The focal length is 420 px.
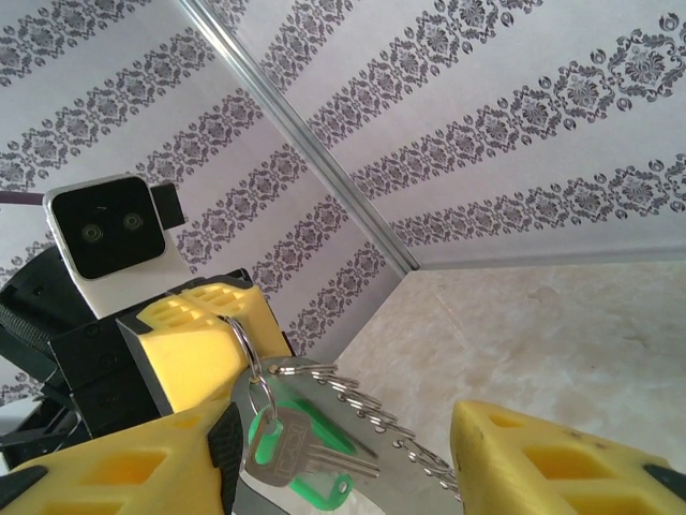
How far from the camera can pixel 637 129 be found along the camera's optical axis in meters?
0.428

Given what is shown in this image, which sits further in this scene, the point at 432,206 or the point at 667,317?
the point at 432,206

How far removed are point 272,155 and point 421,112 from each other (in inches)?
13.43

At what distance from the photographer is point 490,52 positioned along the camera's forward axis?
1.568 feet

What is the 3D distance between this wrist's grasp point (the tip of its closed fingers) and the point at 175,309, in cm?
10.3

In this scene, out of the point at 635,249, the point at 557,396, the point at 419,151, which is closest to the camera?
the point at 557,396

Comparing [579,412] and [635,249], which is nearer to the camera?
[579,412]

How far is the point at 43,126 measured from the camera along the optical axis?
67.1 cm

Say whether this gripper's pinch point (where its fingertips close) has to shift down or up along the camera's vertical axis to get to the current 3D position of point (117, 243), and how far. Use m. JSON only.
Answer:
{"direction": "up", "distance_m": 0.044}

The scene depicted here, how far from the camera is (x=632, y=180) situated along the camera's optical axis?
469 mm

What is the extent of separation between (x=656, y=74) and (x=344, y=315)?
65.4 cm

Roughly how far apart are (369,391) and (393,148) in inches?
15.81

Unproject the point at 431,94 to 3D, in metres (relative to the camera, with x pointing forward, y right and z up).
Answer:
(0.579, 0.122, 0.230)

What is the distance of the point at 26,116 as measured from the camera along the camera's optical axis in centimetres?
66.1

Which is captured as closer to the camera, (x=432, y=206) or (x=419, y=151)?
(x=419, y=151)

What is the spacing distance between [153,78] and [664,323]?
32.66 inches

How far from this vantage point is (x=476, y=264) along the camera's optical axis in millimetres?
774

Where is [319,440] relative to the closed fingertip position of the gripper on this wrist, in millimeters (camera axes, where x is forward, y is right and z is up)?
(35, -8, -19)

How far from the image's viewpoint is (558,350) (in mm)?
471

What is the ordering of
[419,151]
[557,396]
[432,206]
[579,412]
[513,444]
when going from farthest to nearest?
[432,206] > [419,151] > [557,396] > [579,412] > [513,444]

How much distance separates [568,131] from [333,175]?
0.485m

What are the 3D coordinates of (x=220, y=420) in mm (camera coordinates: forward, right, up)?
(82, -24, -31)

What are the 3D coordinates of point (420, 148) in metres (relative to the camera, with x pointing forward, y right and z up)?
(0.672, 0.124, 0.181)

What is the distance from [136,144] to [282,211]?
0.285 meters

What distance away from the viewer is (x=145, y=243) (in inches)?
8.07

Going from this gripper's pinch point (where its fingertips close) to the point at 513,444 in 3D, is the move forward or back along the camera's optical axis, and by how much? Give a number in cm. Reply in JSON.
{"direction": "back", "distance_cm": 2.4}

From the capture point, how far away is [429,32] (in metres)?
0.512
